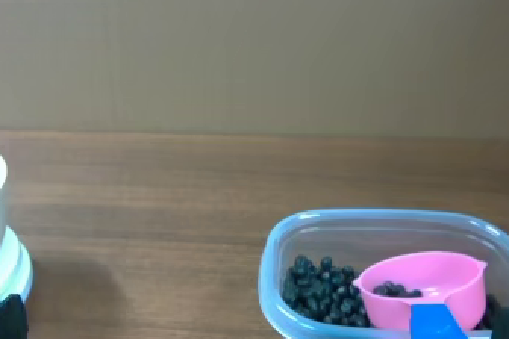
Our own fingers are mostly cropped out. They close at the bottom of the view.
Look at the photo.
- The pink scoop is how far from the camera?
- 0.322 m.
- Should the TCP slide left or right to align with the pink scoop?
- Right.
